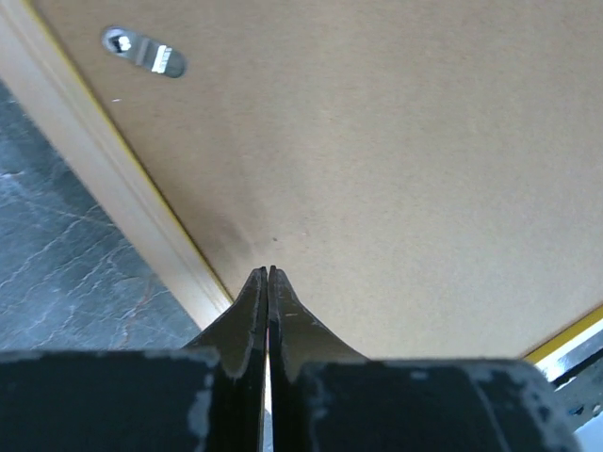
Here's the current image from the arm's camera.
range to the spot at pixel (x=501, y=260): 23 cm
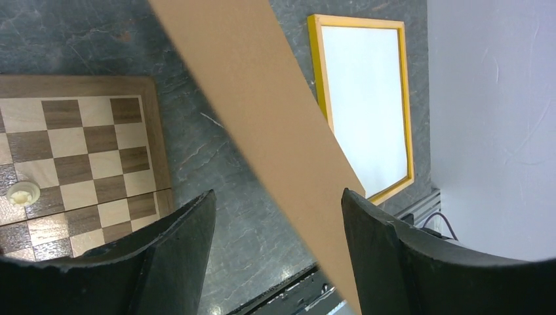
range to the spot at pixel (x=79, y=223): 31 cm
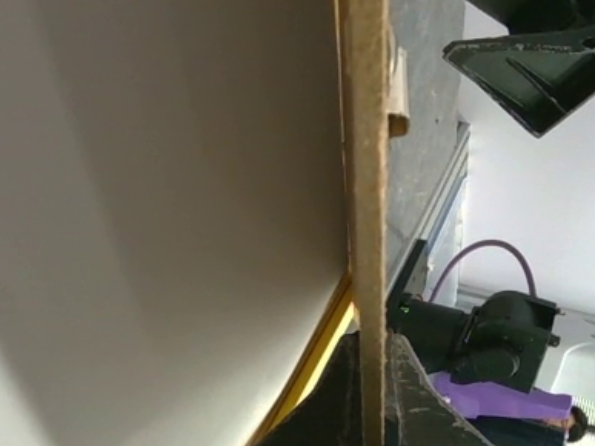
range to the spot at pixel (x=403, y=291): 63 cm
